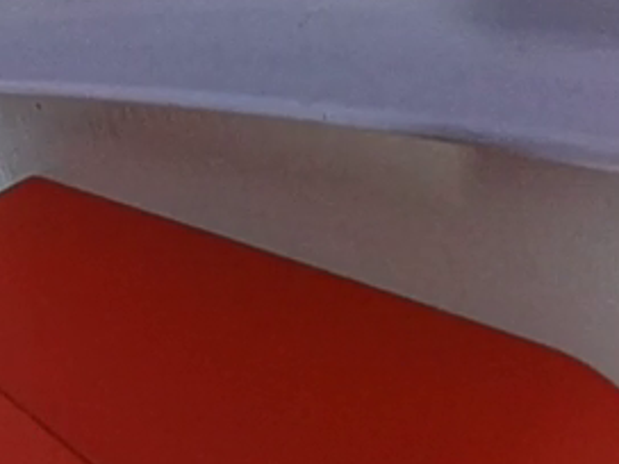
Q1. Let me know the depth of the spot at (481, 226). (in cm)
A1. 9.8

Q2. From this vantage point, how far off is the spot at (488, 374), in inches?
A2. 4.0

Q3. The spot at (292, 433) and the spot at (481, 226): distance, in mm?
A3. 37

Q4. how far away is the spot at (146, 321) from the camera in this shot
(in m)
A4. 0.128

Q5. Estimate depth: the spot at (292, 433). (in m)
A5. 0.101

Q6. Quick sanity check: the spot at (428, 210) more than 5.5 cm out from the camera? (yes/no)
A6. Yes

